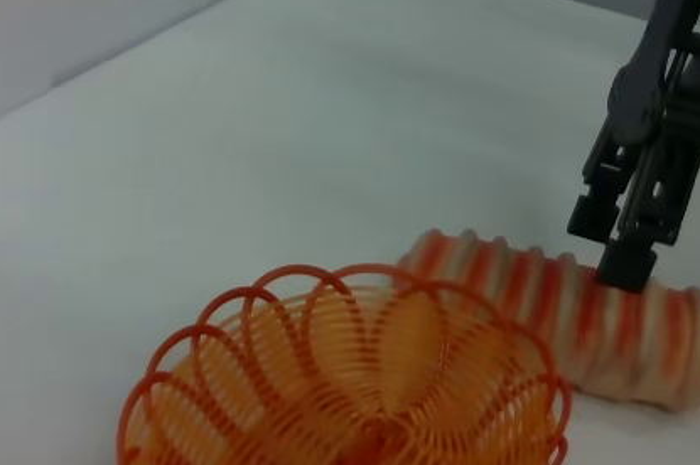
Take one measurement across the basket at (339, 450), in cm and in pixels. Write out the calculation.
Physical size ≈ 14.4 cm
Edge pixels: (118, 461), (565, 445)
Size in the image = √((565 − 118)² + (461 − 445)²) = 447 px
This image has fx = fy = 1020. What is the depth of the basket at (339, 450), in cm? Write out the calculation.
Distance = focal length × physical size ÷ size in the image = 1020 × 14.4 ÷ 447 = 32.9 cm
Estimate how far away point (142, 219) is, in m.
0.494
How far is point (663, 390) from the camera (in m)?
0.406
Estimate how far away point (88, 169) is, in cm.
52.6
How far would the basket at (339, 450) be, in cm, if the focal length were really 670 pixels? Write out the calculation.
Distance = focal length × physical size ÷ size in the image = 670 × 14.4 ÷ 447 = 21.6 cm
